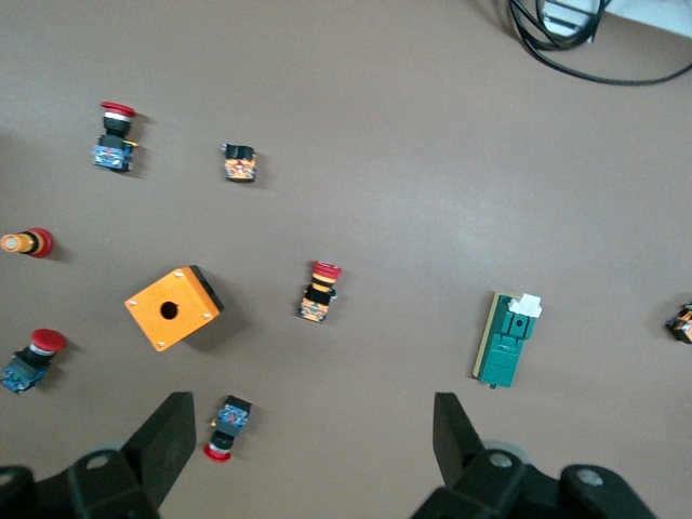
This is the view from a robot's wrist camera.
- the load switch @ (508,342)/pixel (95,497) closer to camera: Pixel (95,497)
- viewer distance to pixel (522,186): 0.565m
- the orange box @ (172,308) z-depth: 0.503m
- pixel (296,101) range from camera: 0.540m
- estimated depth of the red-capped button @ (227,426): 0.541m
- distance between the orange box @ (172,308) and the load switch @ (508,342): 0.428m
